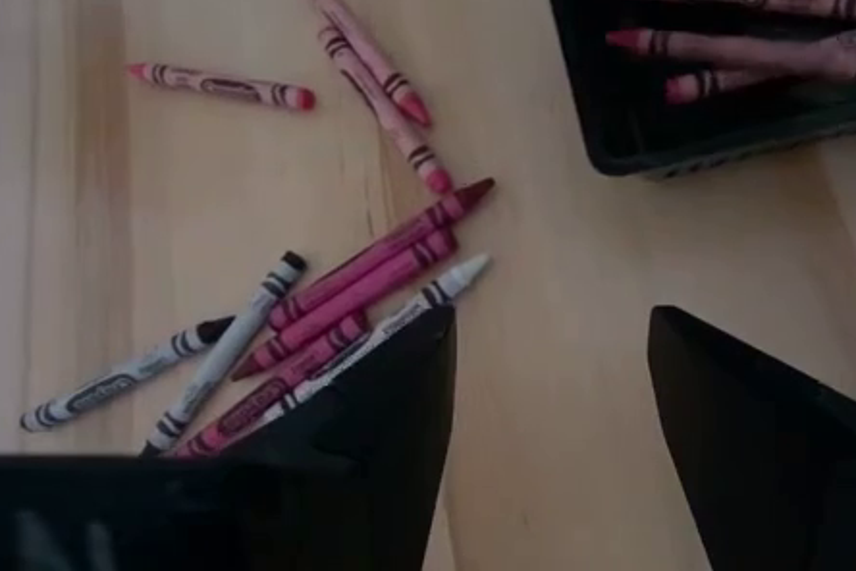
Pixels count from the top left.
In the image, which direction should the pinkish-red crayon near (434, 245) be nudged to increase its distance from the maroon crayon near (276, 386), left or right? Right.
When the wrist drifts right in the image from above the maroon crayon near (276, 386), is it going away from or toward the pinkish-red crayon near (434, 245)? Toward.
